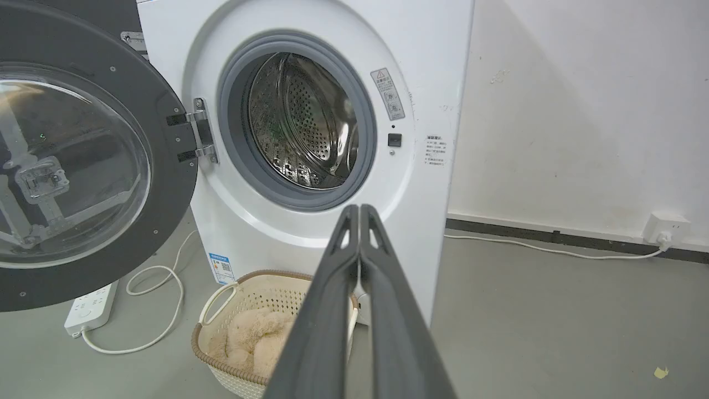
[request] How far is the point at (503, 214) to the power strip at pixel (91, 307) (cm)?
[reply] 130.2
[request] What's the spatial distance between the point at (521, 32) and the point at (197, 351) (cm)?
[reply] 106.5
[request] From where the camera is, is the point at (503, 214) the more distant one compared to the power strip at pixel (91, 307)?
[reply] yes
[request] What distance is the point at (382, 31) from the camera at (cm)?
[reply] 37.5
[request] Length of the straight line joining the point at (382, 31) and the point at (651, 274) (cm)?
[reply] 106.8
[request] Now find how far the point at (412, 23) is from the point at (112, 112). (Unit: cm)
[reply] 46.9
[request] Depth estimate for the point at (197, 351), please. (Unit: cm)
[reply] 46.5
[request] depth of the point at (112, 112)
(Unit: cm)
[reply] 41.2
